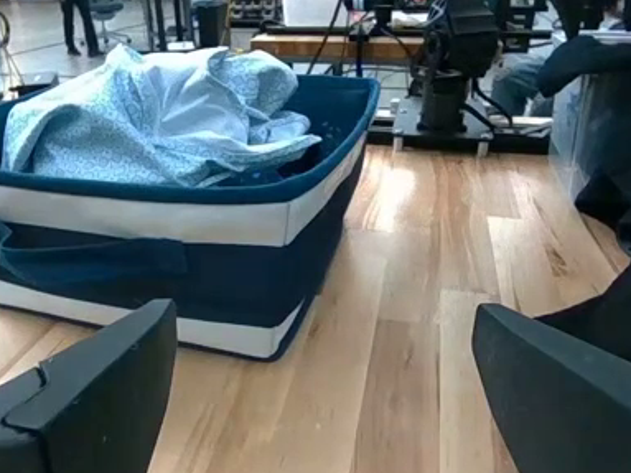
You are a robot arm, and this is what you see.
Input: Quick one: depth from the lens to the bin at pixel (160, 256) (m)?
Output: Approximately 0.287 m.
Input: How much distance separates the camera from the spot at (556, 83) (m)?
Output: Approximately 0.504 m.
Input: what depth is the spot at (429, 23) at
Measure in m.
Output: Approximately 0.676 m.
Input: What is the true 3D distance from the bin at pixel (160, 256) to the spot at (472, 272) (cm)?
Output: Approximately 27.0 cm.
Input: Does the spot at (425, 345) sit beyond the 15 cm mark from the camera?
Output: Yes.
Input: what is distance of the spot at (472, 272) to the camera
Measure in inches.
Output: Approximately 17.8 in.
